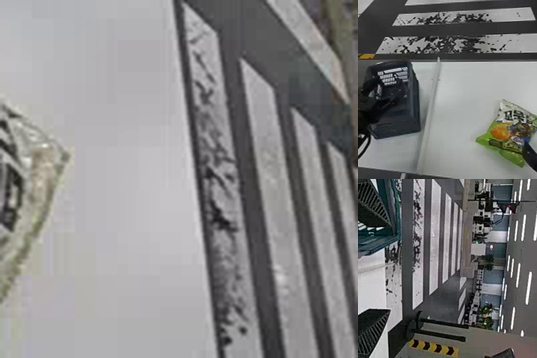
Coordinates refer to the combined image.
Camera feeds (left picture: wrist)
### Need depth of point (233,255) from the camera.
2.73 m

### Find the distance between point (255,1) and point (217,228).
2.13 m

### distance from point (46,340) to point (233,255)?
2.37 m

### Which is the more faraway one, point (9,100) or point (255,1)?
Point (255,1)

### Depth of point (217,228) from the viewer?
2.63 m

